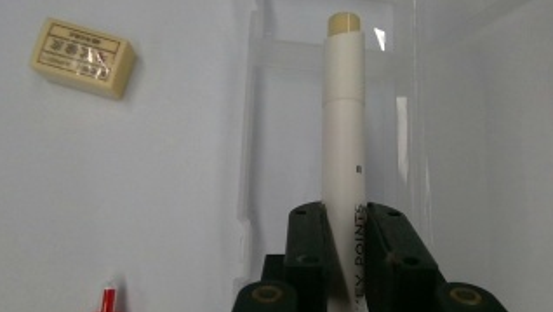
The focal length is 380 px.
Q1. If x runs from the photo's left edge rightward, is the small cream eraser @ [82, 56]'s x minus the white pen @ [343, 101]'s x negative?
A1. yes

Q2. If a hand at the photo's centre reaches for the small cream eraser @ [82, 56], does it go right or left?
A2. left

